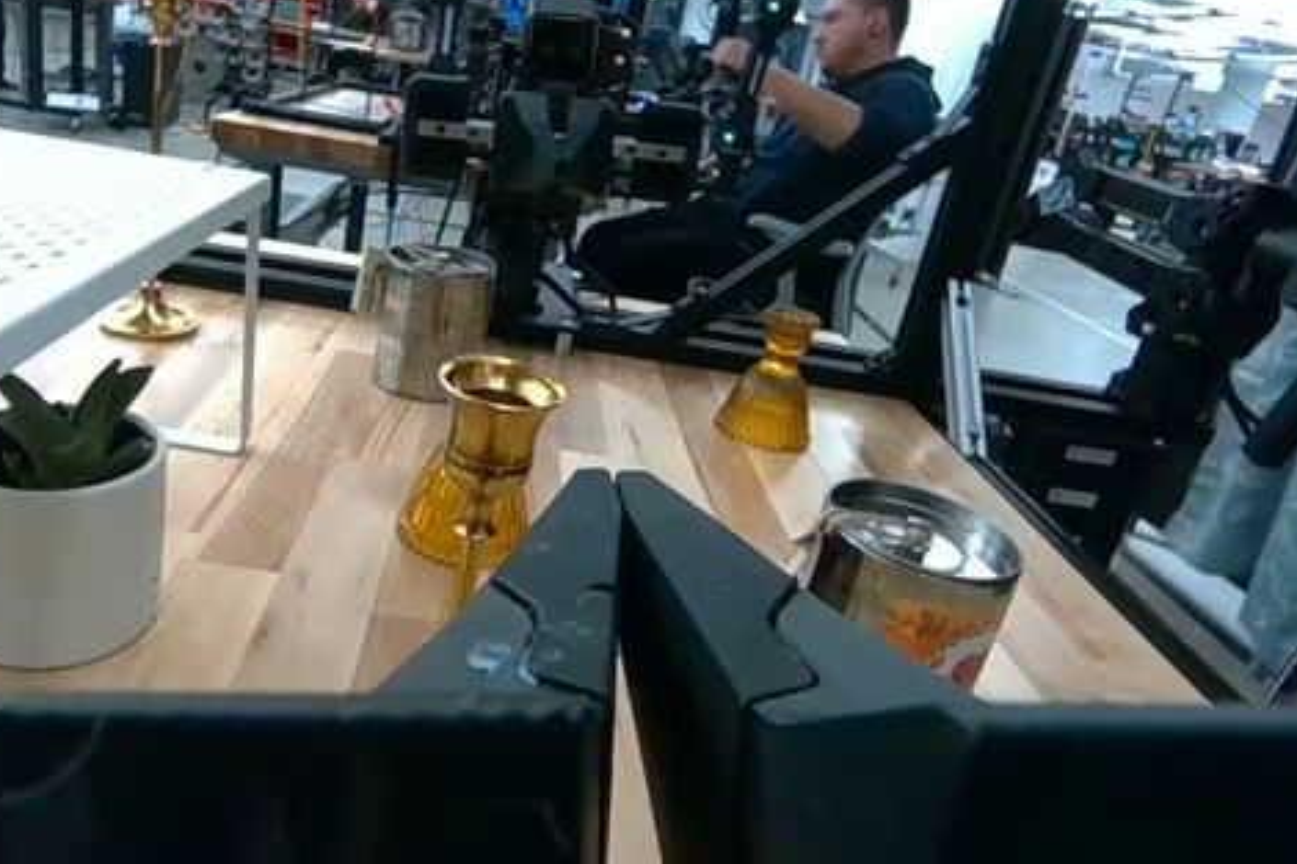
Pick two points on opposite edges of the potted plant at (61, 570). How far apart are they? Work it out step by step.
Actual size ≈ 9.8 cm
Endpoints: (47, 402), (70, 663)
Size in pixels = √((70 - 47)² + (663 - 402)²) = 262 px
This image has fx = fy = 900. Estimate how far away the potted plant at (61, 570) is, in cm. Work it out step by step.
Distance = focal length × actual size / size in pixels = 900 × 9.8 / 262 = 33.7 cm
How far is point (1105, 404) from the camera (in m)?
0.828
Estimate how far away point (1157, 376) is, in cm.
79.0
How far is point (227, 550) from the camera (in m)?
0.417
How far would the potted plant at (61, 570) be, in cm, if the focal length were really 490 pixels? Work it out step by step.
Distance = focal length × actual size / size in pixels = 490 × 9.8 / 262 = 18.3 cm
